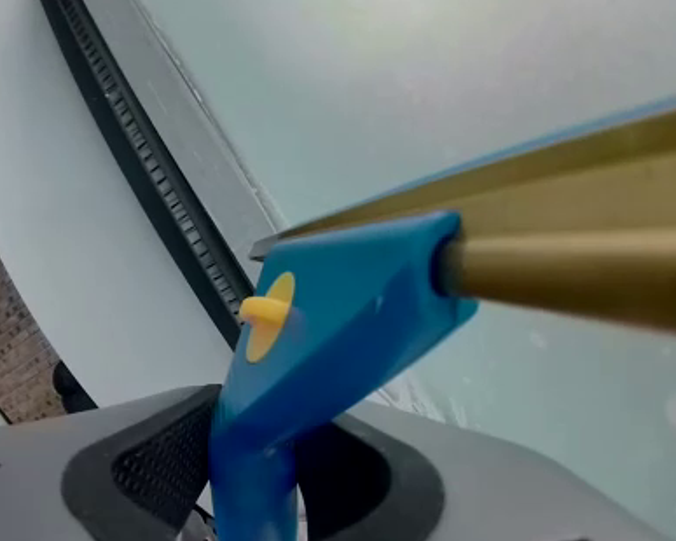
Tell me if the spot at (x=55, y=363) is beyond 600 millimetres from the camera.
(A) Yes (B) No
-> (A)
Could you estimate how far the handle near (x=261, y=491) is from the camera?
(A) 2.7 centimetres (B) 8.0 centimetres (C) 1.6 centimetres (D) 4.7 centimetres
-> (B)
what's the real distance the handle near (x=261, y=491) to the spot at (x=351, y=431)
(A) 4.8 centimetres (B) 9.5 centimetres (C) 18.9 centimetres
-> (A)
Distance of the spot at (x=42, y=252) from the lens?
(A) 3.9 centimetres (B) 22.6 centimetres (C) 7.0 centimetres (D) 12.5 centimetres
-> (B)
